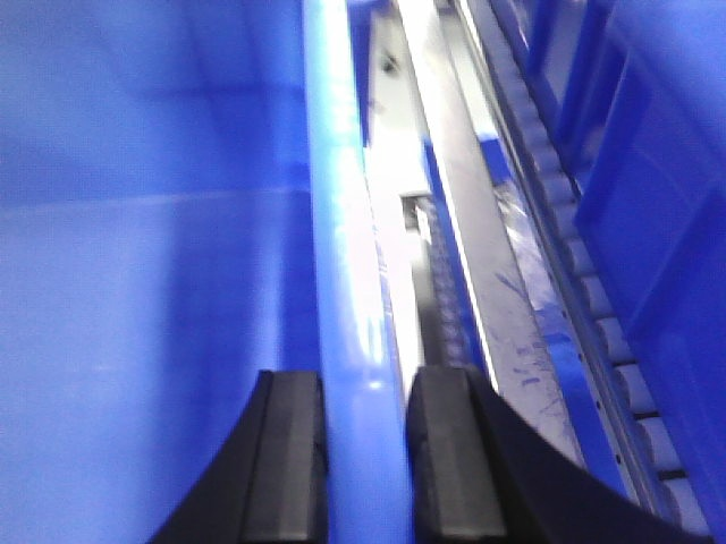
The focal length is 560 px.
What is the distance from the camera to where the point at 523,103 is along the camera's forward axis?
1.774 ft

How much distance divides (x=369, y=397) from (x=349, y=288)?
0.032 meters

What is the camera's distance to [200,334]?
0.294 m

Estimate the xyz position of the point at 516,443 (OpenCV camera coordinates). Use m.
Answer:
(0.024, 0.028, 0.084)

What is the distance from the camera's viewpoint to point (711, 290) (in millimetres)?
267

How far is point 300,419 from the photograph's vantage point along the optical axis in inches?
3.73

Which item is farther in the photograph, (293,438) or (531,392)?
(531,392)

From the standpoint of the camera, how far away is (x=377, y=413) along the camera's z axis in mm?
105

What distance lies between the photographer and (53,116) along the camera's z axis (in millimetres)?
286

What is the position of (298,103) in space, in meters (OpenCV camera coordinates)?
(-0.033, -0.083, 0.309)

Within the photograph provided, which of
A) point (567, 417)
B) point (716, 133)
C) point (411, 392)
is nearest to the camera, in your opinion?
point (411, 392)

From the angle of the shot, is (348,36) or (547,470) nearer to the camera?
(547,470)

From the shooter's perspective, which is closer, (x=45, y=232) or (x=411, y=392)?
(x=411, y=392)

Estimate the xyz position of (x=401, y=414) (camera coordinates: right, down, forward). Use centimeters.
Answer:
(0.8, 3.0, 10.6)

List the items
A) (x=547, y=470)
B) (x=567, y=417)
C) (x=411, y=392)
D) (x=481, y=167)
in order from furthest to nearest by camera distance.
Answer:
(x=481, y=167), (x=567, y=417), (x=411, y=392), (x=547, y=470)

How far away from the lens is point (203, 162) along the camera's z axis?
12.16 inches

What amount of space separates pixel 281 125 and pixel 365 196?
0.155 m

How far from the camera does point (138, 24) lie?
0.252 meters

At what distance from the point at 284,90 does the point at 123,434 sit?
0.188m

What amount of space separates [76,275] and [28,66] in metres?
0.116

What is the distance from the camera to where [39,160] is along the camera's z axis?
31.2cm

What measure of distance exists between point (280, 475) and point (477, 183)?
366 millimetres

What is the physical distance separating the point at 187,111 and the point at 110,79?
1.47 inches
